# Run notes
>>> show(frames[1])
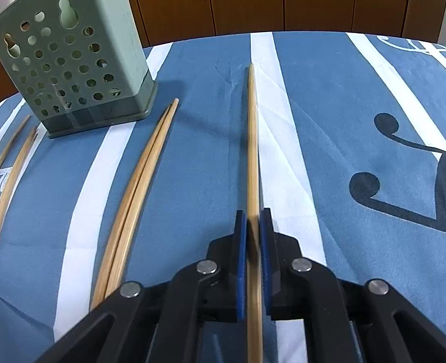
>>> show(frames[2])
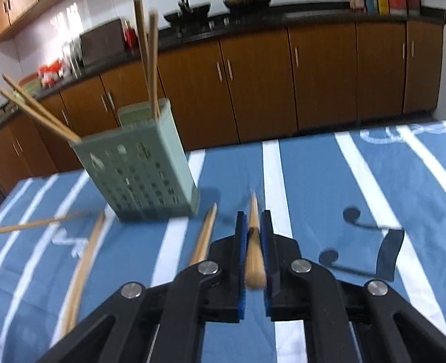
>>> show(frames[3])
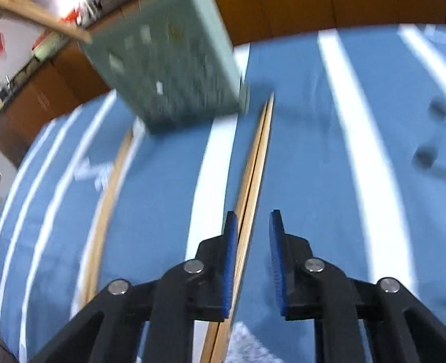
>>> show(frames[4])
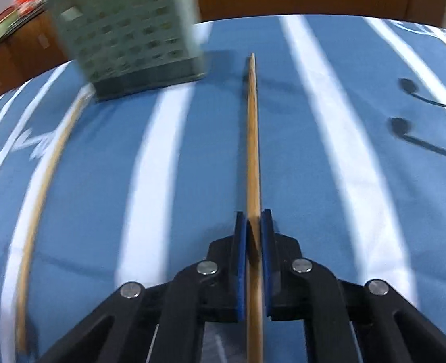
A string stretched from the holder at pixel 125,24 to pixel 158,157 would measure 120 mm.
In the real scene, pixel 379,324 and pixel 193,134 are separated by 163 mm, point to point.
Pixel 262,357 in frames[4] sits 91 mm from the camera.
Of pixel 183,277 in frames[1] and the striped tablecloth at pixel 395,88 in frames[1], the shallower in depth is pixel 183,277 in frames[1].
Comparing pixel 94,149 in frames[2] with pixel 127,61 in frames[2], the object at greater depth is pixel 127,61 in frames[2].
